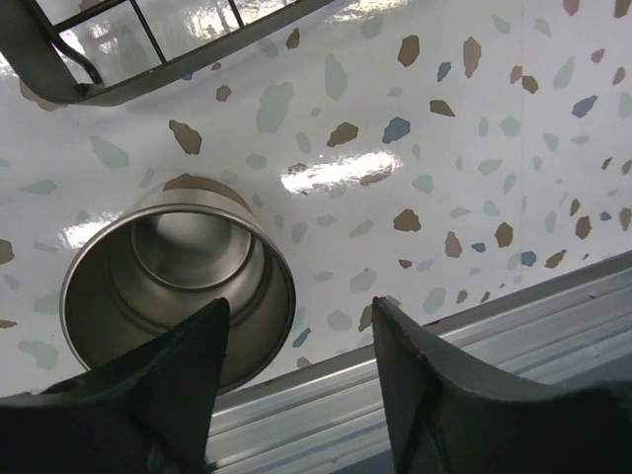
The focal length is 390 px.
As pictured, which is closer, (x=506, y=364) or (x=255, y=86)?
(x=255, y=86)

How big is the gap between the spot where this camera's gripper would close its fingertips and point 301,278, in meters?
0.09

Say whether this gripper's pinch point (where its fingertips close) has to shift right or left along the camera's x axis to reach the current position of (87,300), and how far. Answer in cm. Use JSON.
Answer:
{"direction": "left", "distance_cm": 7.6}

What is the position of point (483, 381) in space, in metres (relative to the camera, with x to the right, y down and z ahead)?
(0.030, 0.026, 0.071)

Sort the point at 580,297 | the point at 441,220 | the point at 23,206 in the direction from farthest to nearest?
the point at 580,297 → the point at 441,220 → the point at 23,206

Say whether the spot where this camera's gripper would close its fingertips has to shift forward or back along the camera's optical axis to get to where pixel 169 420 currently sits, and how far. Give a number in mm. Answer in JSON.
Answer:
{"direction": "back", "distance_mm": 61}

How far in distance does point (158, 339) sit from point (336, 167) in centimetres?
14.3

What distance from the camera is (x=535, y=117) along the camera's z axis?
0.24 meters

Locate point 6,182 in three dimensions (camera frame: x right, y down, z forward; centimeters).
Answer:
(-14.7, -2.7, 17.7)

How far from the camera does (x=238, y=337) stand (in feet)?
0.56

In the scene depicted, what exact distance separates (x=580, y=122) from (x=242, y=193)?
22.6cm

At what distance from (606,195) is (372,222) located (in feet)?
0.61

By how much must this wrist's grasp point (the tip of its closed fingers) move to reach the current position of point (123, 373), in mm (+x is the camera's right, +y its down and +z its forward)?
(-34, 4, -68)

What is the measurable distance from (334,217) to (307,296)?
0.172 feet

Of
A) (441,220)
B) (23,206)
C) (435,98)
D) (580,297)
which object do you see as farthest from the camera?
(580,297)

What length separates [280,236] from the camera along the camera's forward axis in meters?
0.22

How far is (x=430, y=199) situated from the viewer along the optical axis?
24.1cm

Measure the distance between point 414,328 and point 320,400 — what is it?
0.18 meters

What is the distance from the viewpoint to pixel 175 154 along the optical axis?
19.3 centimetres

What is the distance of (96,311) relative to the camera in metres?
0.14

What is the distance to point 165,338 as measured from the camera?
103mm

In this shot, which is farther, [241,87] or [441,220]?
[441,220]

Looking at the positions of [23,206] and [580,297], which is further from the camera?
[580,297]

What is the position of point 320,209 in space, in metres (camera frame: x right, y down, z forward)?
(-0.001, -0.018, 0.224)

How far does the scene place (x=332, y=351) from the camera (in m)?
0.26

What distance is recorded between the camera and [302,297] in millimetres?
239

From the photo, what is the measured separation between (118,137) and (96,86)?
24 mm
